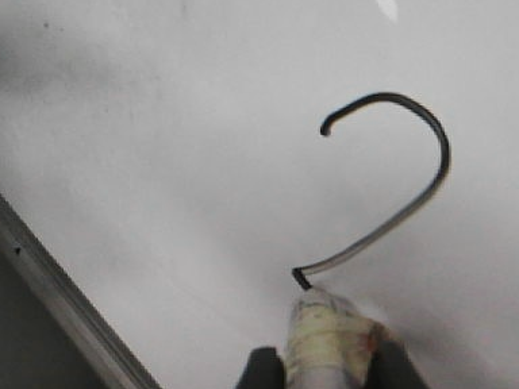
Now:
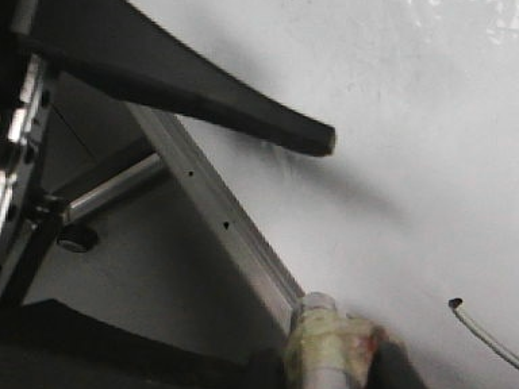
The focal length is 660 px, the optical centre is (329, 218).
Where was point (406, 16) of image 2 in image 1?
[142, 40]
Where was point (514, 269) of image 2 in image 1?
[256, 267]
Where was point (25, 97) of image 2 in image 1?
out of view
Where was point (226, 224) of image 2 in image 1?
[17, 250]
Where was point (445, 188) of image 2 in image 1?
[195, 198]
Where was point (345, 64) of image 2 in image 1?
[99, 87]
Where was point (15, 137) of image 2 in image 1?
out of view
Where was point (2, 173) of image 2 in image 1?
out of view
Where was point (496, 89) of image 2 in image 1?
[222, 105]
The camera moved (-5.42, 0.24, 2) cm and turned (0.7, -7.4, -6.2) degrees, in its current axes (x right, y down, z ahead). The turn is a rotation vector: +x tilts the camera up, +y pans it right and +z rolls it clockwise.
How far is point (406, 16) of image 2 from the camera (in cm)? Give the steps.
Match in image 1: (142, 40)
Lens distortion: small
Corrected for the turn = (142, 40) rotated by (-0.7, 7.4, 6.2) degrees = (251, 39)
Disparity in x = 251 - 406 = -155 px
Pixels from centre = 251 - 329 = -78 px
Depth = (focal length * move right - pixels from centre * move ahead) / disparity = (660 * (-5.42) - (-78) * 2) / (-155) = (-3577.2 - (-156)) / (-155) = -3421.2 / (-155) = 22.1 cm
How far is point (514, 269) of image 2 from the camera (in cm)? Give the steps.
Match in image 1: (256, 267)
Lens distortion: small
Corrected for the turn = (256, 267) rotated by (-0.7, 7.4, 6.2) degrees = (336, 271)
Disparity in x = 336 - 514 = -178 px
Pixels from centre = 336 - 329 = 7 px
Depth = (focal length * move right - pixels from centre * move ahead) / disparity = (660 * (-5.42) - 7 * 2) / (-178) = (-3577.2 - 14) / (-178) = -3591.2 / (-178) = 20.2 cm
